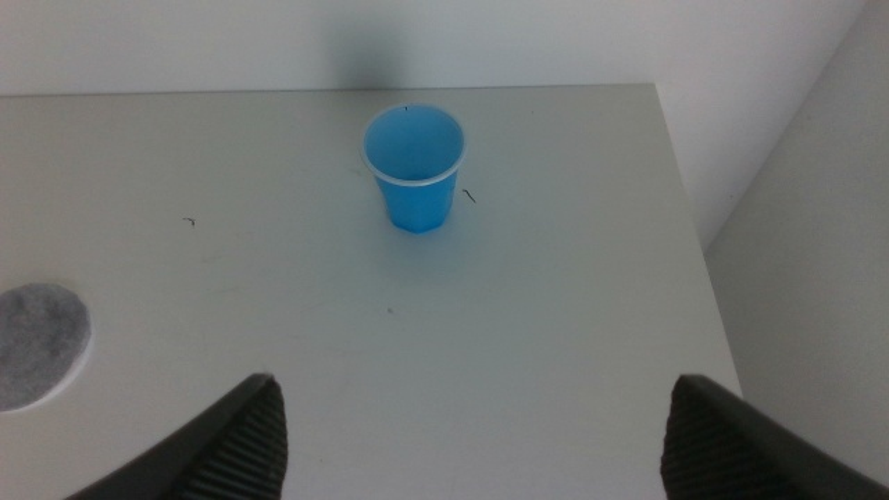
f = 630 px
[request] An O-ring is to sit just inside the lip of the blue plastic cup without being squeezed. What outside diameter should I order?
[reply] approx. 0.065 m
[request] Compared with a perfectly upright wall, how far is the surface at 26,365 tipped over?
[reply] approx. 89 deg
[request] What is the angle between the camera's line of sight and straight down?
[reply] approx. 32 deg
